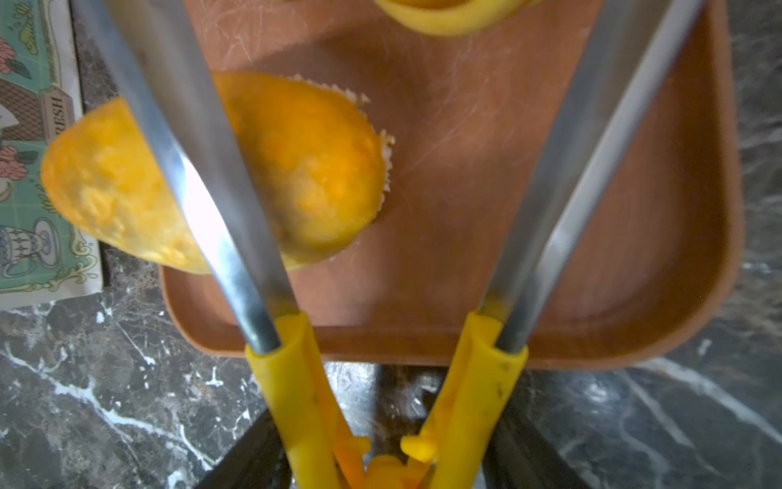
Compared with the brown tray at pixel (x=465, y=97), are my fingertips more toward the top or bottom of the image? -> bottom
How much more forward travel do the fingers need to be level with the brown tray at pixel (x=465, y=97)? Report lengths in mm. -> 46 millimetres
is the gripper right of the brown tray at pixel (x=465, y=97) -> no
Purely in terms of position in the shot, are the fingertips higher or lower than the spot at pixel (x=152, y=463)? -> higher
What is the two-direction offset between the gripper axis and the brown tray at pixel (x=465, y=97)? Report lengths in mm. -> 26 millimetres to the right / 87 millimetres up
